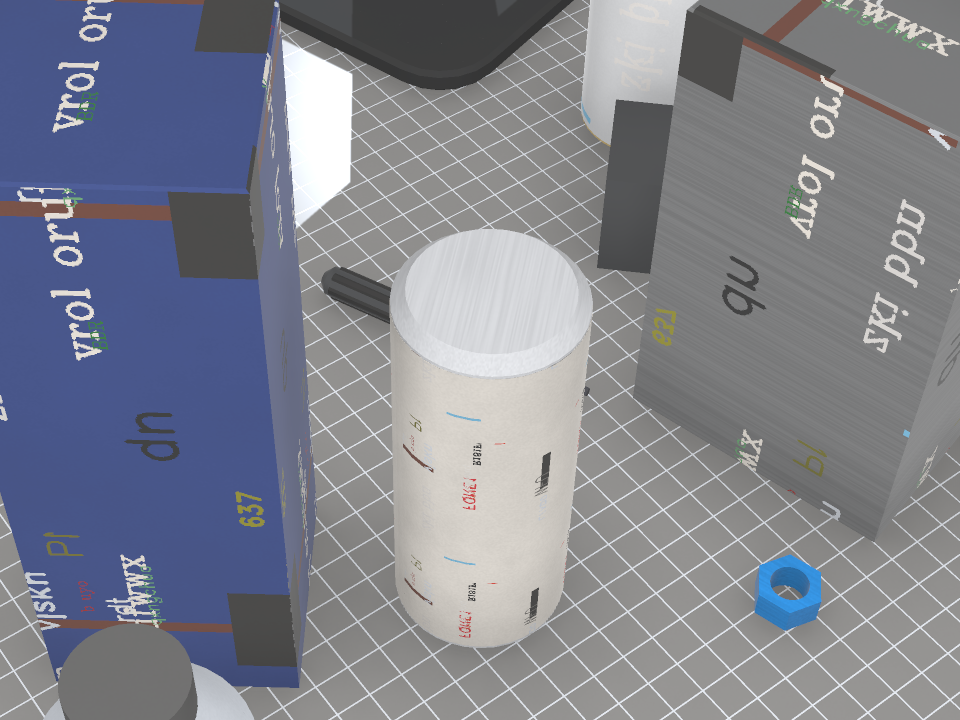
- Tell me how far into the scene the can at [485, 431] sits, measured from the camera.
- 17.9 in
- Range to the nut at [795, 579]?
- 21.7 in
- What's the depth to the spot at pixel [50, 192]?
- 14.8 in
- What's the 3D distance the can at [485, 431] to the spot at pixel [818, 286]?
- 4.7 in
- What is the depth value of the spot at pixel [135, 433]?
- 17.2 in
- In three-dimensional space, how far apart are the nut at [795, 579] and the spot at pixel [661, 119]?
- 7.1 in
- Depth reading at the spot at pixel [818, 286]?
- 20.2 in
